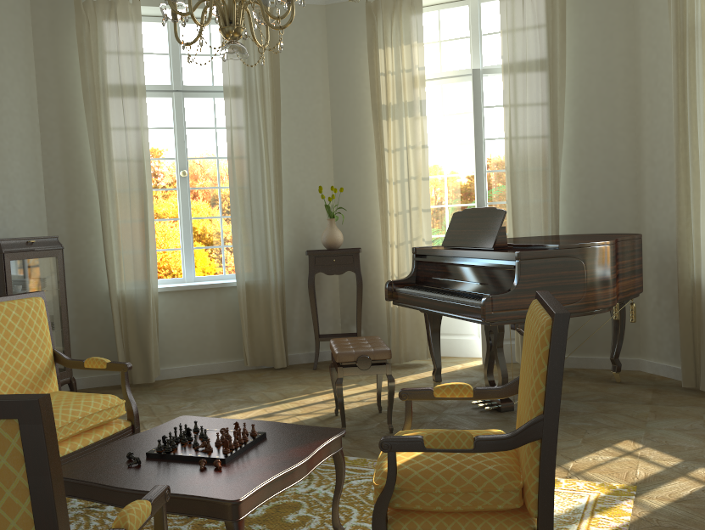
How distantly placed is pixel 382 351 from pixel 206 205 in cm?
320

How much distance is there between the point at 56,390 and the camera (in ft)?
13.5

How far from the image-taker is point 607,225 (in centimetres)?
646

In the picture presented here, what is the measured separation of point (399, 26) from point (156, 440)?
4.86m

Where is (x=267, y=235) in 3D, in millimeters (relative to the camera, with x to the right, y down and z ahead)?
(-795, -274, 7036)

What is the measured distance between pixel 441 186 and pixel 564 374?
7.09 feet

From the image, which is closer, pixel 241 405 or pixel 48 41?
pixel 241 405

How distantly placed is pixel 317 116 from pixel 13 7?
2.83 meters

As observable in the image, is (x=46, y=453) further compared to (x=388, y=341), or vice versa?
(x=388, y=341)

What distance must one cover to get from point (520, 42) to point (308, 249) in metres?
2.72

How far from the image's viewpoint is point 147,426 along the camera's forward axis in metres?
5.32

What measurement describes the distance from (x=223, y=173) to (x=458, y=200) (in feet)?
7.59

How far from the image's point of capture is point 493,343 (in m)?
5.42

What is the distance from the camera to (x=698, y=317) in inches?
222

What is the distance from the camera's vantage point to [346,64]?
7326 millimetres

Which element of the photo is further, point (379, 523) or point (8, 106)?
point (8, 106)

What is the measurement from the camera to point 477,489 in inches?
95.5

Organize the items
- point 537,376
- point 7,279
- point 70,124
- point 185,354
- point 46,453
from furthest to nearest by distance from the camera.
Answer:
point 185,354, point 70,124, point 7,279, point 537,376, point 46,453

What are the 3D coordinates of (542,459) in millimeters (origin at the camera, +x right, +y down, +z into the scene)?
(594, 609, 2357)

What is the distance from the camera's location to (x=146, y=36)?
7091 millimetres

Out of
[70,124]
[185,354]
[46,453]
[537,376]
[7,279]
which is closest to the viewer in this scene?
[46,453]

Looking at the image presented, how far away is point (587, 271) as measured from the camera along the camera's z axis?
4716 millimetres

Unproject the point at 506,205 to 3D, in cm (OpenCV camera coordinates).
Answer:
(135, -52, 662)
